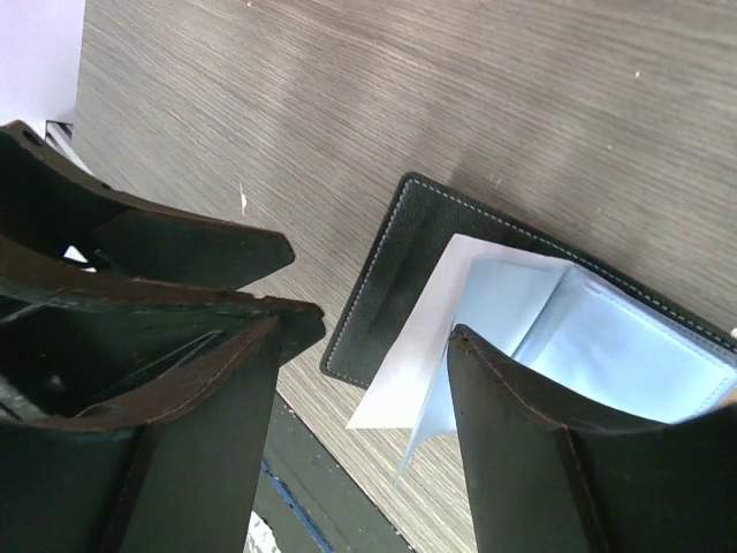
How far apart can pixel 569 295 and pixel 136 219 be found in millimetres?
179

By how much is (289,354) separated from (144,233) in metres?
0.09

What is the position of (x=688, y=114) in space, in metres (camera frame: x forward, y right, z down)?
(0.151, 0.108, -0.055)

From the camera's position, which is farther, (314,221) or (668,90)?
(314,221)

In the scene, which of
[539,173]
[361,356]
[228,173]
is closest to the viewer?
[539,173]

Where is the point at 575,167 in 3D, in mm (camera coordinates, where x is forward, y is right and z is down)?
(176, 80, -42)

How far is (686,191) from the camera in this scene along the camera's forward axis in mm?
154

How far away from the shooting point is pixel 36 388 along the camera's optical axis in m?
0.12

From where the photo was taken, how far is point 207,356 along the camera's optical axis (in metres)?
0.11

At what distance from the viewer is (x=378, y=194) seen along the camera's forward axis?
0.24 meters

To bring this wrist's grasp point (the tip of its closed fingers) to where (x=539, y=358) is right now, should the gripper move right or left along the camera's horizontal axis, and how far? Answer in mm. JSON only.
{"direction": "right", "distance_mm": 74}

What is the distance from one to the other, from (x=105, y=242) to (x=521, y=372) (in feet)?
0.56

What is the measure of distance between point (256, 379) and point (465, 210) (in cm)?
10.6

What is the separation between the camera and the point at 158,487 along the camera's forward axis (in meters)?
0.07

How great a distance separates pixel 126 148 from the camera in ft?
1.38

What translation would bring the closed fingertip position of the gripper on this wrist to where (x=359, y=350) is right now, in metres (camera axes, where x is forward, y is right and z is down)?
(0.063, -0.002, 0.017)

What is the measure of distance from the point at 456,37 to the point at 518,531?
0.20 metres

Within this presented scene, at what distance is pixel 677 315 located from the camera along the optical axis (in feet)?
0.52

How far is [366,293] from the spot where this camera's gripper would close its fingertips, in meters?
0.06

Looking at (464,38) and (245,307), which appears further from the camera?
(464,38)

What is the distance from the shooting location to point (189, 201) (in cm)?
35.8

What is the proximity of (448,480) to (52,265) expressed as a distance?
0.20 metres

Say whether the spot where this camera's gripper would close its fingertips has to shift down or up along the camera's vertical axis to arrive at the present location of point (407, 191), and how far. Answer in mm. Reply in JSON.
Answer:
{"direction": "up", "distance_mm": 52}

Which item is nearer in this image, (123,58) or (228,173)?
(228,173)

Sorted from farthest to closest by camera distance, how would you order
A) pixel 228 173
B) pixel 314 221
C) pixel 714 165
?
1. pixel 228 173
2. pixel 314 221
3. pixel 714 165

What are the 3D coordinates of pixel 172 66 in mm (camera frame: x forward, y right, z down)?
(353, -157, -166)

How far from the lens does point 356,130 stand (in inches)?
9.58
